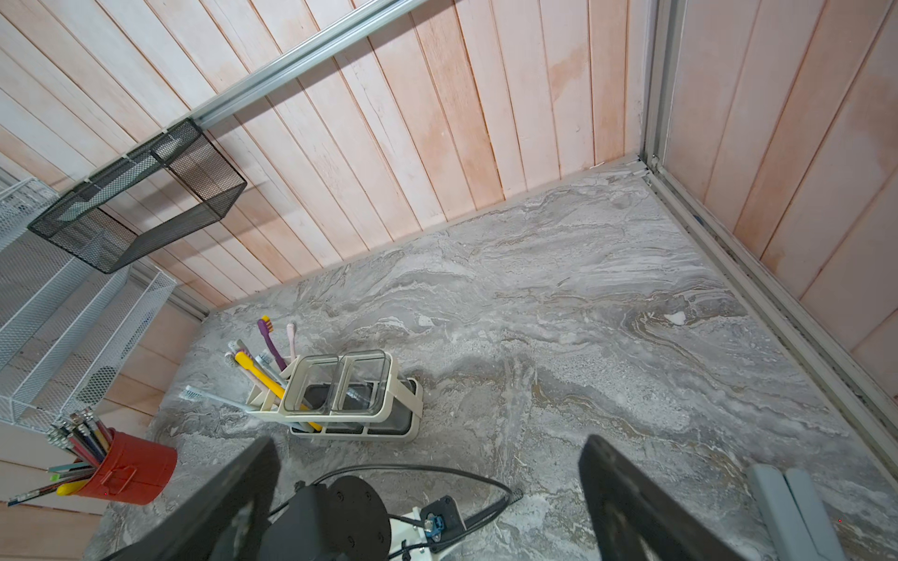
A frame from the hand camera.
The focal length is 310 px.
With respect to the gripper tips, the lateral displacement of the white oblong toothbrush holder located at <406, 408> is 0.037 meters left.
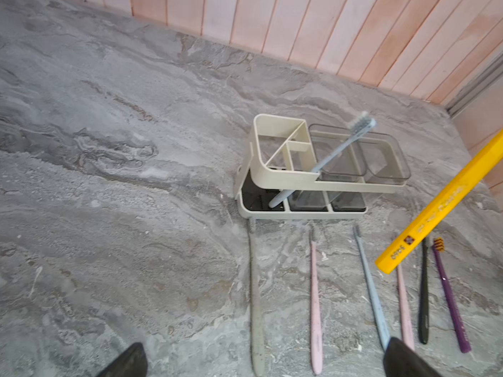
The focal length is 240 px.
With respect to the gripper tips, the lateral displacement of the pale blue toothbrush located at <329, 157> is 0.069 meters right.
